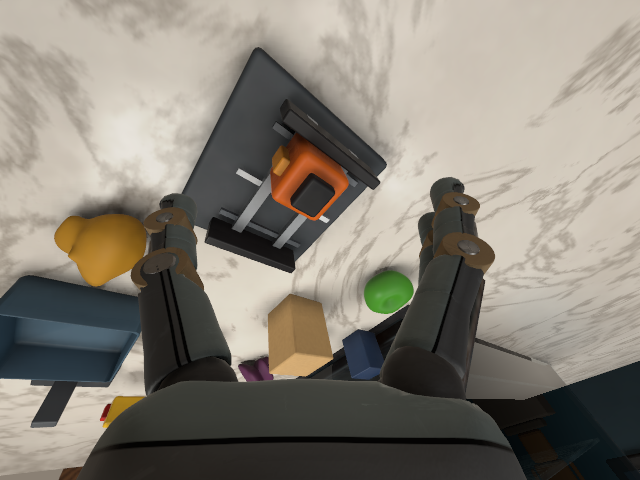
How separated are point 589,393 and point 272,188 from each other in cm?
465.7

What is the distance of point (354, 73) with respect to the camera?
20.8 cm

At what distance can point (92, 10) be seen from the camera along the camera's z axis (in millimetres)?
157

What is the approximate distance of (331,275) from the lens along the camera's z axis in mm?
400

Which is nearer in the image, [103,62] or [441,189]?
[441,189]

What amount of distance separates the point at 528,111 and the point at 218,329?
36.8 cm

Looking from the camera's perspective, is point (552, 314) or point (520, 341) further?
point (520, 341)

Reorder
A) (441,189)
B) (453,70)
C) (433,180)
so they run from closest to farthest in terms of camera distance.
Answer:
1. (441,189)
2. (453,70)
3. (433,180)

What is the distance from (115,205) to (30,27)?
0.142 metres

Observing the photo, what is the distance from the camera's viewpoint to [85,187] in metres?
0.232

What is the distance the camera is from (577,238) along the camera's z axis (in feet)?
1.521

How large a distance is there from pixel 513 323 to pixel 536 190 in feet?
1.905

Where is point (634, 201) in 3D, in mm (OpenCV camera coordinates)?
(554, -68, 415)

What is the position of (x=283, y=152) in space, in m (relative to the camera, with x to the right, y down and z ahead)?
(-0.029, -0.070, 0.189)

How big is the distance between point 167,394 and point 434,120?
0.982 ft

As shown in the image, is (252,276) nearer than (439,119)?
No

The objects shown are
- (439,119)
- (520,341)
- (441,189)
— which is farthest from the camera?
(520,341)

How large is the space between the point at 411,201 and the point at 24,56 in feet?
1.230

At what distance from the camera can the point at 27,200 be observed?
0.230m

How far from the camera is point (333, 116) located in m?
0.211

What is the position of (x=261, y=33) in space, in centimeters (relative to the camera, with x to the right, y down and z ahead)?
(-4.5, -15.8, 18.0)

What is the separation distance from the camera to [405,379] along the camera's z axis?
45 millimetres

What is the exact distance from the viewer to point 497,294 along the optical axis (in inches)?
22.45
